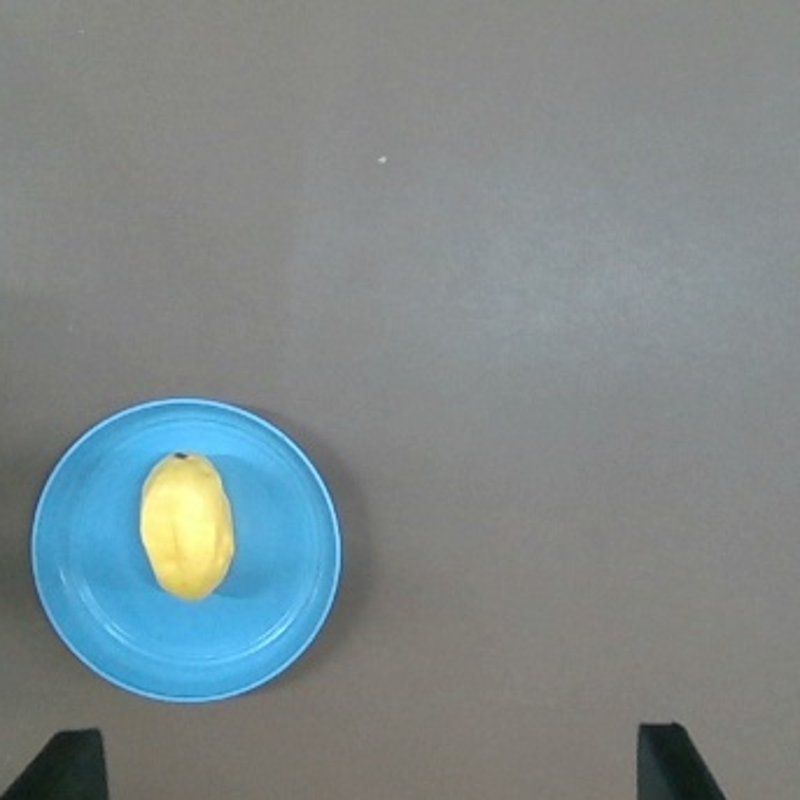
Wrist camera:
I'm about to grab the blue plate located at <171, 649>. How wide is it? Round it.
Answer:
20 centimetres.
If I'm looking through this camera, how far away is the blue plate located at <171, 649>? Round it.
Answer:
60 centimetres.
